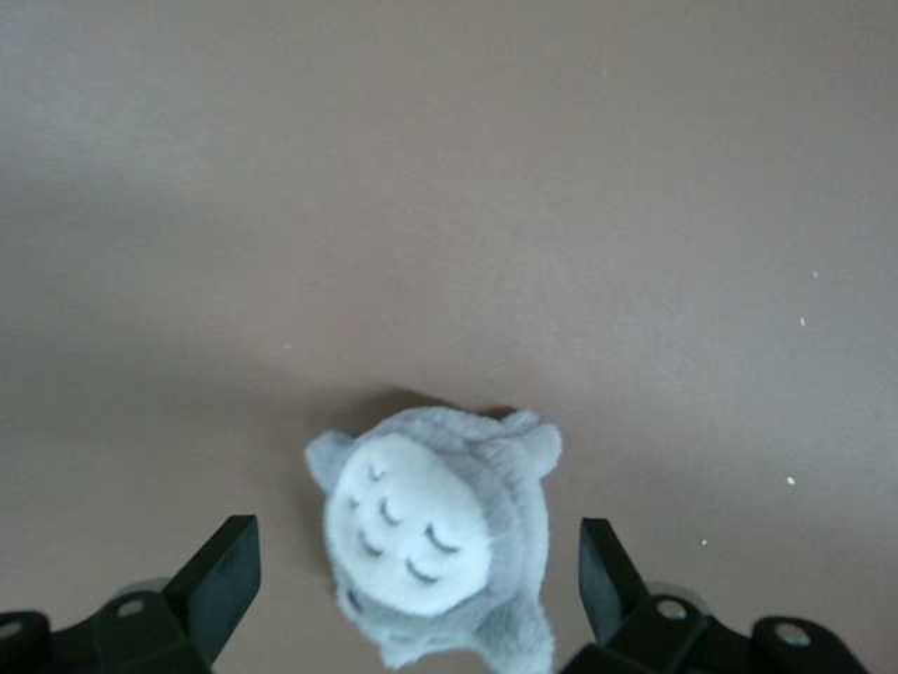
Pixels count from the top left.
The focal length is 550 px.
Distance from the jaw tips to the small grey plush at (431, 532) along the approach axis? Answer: About 0.6 in
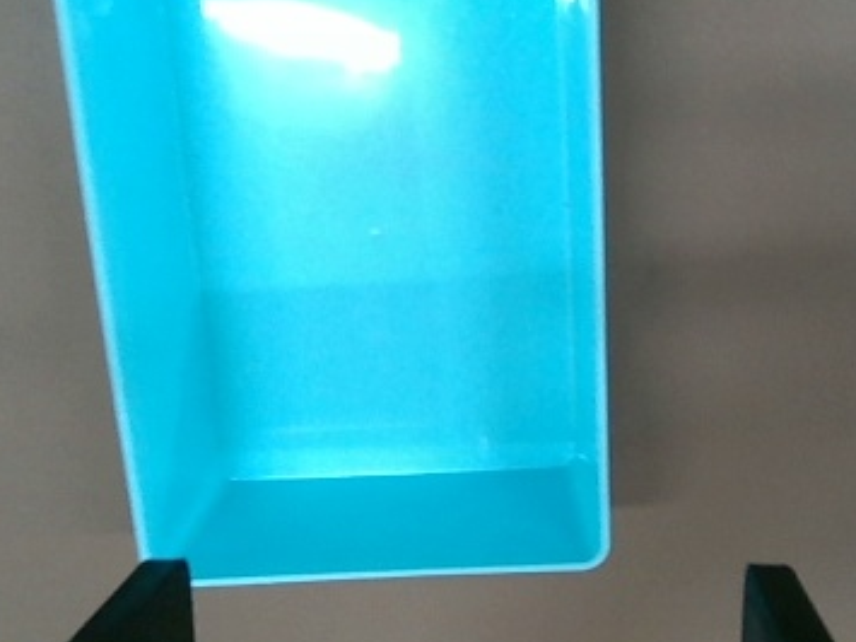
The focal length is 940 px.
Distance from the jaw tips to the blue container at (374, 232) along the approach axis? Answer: About 15.2 in
